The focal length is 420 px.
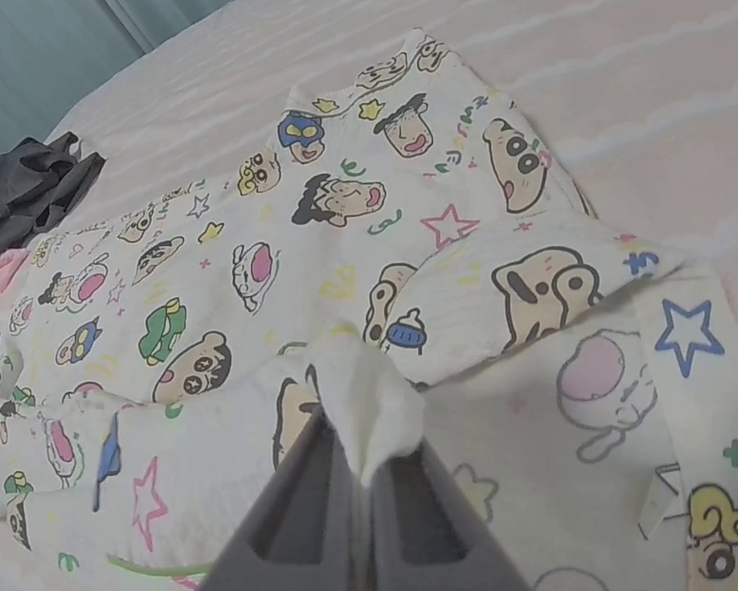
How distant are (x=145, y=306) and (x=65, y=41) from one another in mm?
1979

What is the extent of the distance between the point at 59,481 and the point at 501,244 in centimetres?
27.7

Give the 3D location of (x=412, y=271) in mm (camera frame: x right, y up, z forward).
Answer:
(21, 11, 203)

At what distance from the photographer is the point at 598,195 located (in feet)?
0.592

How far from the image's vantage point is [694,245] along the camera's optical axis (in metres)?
0.148

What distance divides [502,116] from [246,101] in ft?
1.118

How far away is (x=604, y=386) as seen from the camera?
13.9 cm

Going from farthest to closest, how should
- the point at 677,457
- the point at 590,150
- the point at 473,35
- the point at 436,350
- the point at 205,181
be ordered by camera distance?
the point at 205,181 → the point at 473,35 → the point at 590,150 → the point at 436,350 → the point at 677,457

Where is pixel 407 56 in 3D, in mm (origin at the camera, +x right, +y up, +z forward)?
(34, 193, 303)

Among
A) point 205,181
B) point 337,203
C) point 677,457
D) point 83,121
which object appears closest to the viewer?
point 677,457

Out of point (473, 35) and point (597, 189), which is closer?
point (597, 189)

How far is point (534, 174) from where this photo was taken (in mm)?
181

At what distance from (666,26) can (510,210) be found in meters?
0.194

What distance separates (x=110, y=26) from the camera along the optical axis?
1326 mm

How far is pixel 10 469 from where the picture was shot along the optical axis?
0.231 m

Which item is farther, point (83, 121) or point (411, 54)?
point (83, 121)

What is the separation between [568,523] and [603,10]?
1.088 feet

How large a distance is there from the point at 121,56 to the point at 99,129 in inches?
42.25

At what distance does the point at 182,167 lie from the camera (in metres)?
0.406

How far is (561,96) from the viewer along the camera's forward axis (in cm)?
22.2

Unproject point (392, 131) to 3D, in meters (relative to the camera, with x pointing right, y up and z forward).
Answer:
(0.017, 0.107, 0.260)

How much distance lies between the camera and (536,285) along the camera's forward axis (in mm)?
149

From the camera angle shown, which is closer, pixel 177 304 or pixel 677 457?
pixel 677 457
